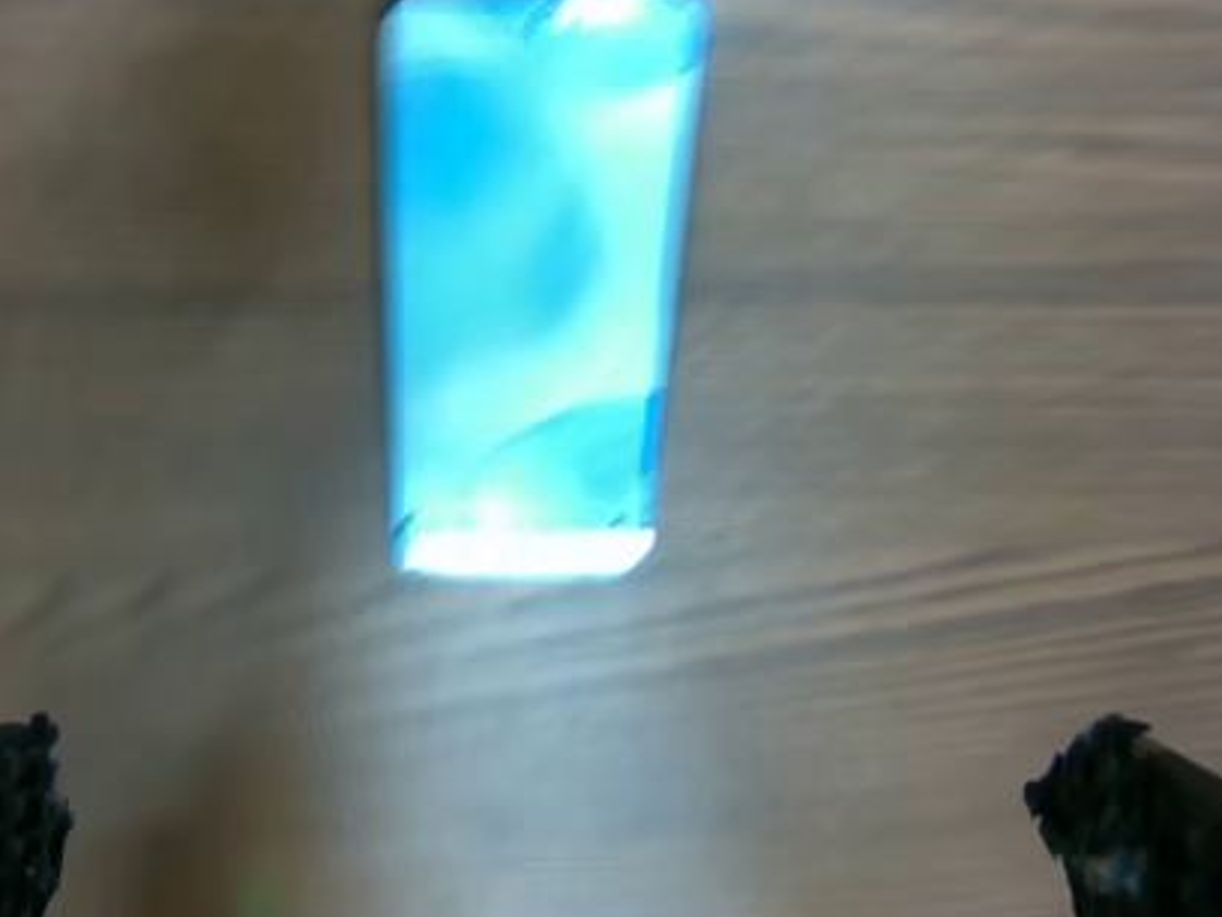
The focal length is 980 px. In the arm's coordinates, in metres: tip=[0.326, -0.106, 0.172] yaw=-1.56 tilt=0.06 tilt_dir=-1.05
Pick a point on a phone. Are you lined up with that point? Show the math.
Phone: pixel (540, 73)
Going straight down, the gripper lands at: (492, 290)
Error right in the image ≈ 0.012 m
Error up in the image ≈ 0.053 m
Image right, in the arm's axes = (cos(yaw), sin(yaw)) = (cos(-1.56), sin(-1.56)) = (0.011, -1.000)
Image up, in the arm's axes = (-sin(yaw), cos(yaw)) = (1.000, 0.011)
Move = error right × image right + error up × image up = 0.012 × (0.011, -1.000) + 0.053 × (1.000, 0.011) = (0.053, -0.011) m
Goal = tip + move = (0.326, -0.106) + (0.053, -0.011) = (0.379, -0.117) m
Length of the move = √(0.053² + (-0.011)²) = 0.054 m
Lined up (within 0.02 m)? 0.054 ≥ 0.02, so no
